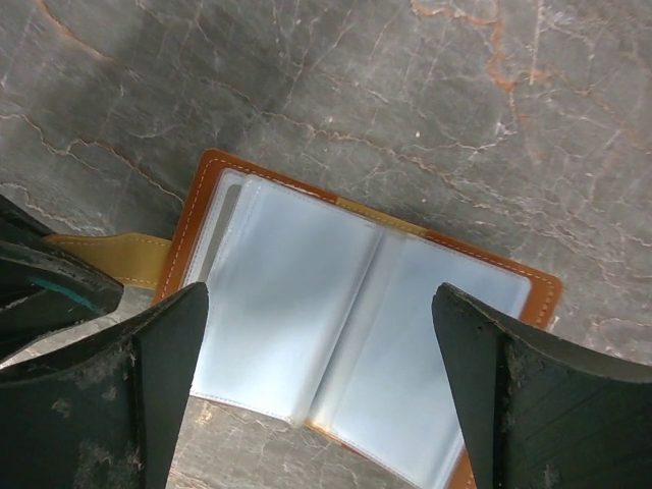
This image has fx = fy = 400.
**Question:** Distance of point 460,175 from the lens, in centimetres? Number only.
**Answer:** 18.1

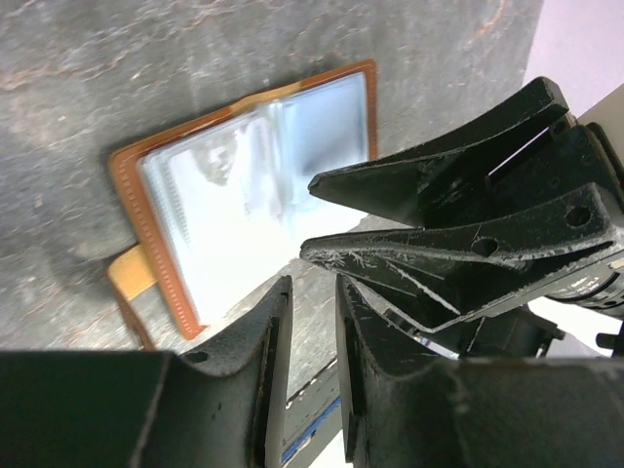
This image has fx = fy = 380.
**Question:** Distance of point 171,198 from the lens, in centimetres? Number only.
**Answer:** 15.6

